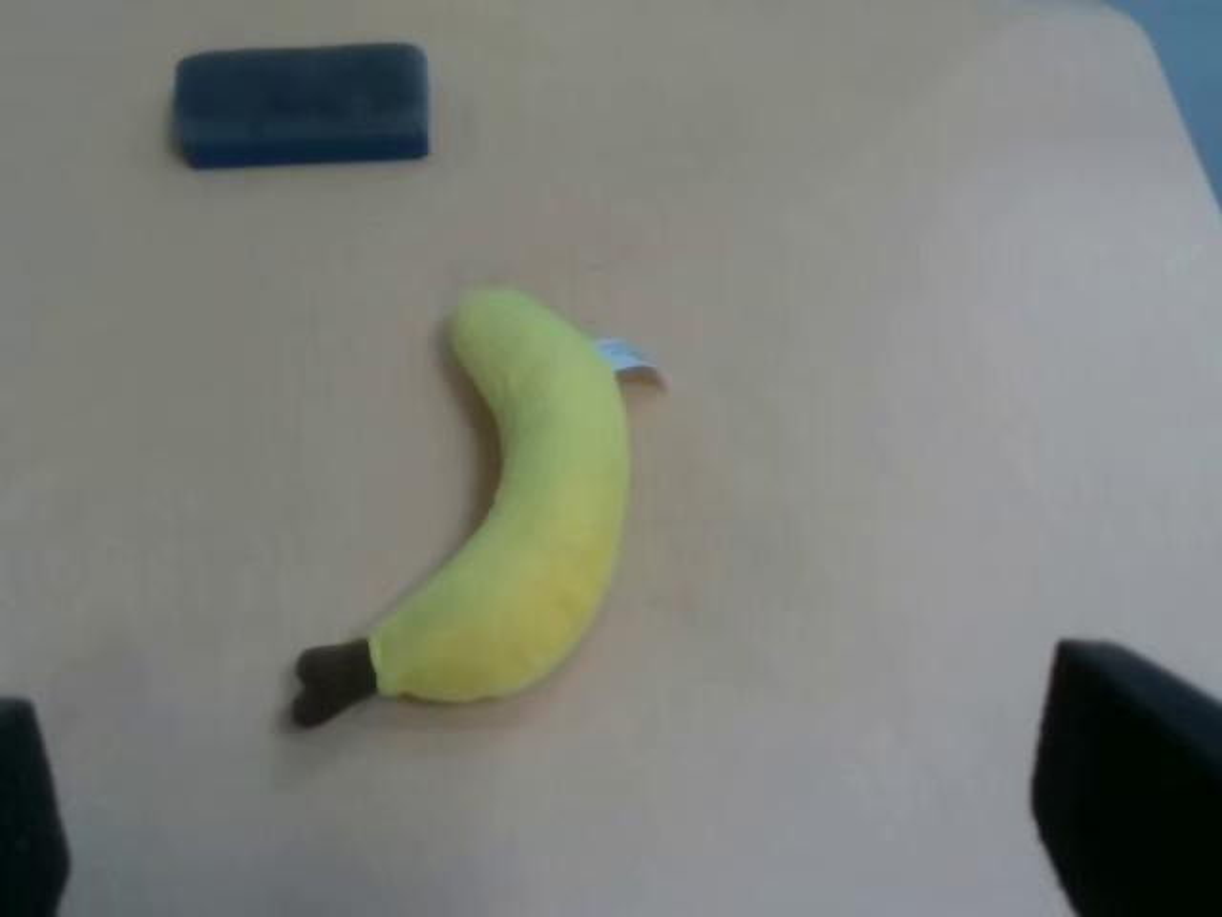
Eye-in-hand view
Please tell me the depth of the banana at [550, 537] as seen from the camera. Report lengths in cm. Close to 37.4 centimetres.
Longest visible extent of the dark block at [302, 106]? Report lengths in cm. I'd say 11.0 centimetres.
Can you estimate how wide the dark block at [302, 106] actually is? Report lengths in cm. Just about 5.4 centimetres.
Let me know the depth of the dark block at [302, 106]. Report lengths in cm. The depth is 51.5 centimetres.
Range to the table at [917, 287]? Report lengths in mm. Depth: 502 millimetres.
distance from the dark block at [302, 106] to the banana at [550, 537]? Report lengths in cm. approx 25.8 centimetres
